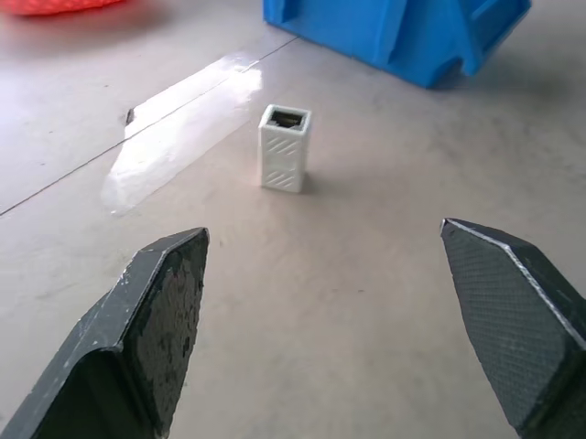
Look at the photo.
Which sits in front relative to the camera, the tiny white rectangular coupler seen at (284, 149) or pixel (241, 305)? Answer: pixel (241, 305)
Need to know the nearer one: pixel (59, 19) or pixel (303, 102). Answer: pixel (303, 102)
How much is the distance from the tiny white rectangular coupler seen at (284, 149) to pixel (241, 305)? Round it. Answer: 3 inches
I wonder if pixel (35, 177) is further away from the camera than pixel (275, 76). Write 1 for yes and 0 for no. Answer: 0
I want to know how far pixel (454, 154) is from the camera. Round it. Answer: 8 inches
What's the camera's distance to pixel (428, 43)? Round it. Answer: 8 inches
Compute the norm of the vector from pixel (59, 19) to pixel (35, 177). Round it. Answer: 7 inches
